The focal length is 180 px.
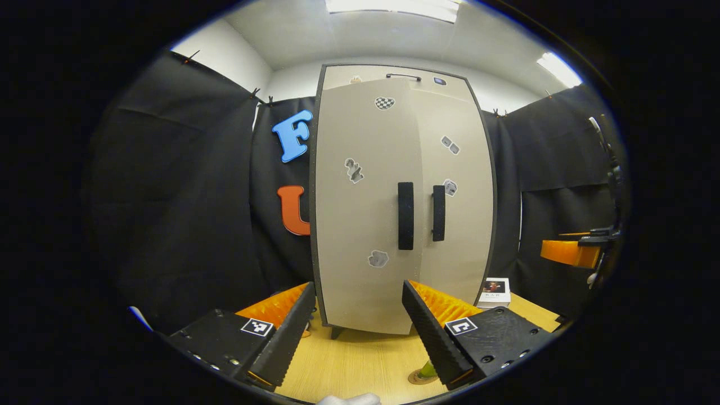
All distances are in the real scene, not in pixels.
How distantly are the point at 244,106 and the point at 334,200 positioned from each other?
949 mm

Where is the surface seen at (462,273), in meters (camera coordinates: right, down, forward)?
(0.283, 0.214, 0.403)

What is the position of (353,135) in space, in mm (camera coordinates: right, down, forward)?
(-12, -174, 371)

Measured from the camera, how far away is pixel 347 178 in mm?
380

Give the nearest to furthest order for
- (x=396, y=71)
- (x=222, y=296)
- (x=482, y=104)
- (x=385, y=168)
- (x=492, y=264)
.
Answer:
(x=385, y=168) → (x=396, y=71) → (x=222, y=296) → (x=492, y=264) → (x=482, y=104)

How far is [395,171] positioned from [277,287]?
3.566ft

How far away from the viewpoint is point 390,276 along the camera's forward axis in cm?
36.2

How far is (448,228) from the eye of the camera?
393mm

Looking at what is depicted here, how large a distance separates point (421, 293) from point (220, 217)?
876 mm

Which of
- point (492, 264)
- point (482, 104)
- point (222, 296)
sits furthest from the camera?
point (482, 104)

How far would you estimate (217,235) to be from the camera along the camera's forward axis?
0.626 metres

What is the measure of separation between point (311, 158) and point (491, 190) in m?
0.486

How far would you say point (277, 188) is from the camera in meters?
0.957

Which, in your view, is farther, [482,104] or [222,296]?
[482,104]

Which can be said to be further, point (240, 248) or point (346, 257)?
point (240, 248)

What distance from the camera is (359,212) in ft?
1.234

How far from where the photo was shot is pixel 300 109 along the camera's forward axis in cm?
93.7

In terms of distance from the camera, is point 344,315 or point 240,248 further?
point 240,248

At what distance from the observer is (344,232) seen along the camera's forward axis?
15.37 inches

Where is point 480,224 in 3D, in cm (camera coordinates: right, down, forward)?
(32.2, 5.9, 39.9)

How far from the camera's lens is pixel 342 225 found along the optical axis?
391 millimetres

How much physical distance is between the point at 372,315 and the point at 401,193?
0.360 meters

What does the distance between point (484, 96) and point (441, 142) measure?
136.5cm
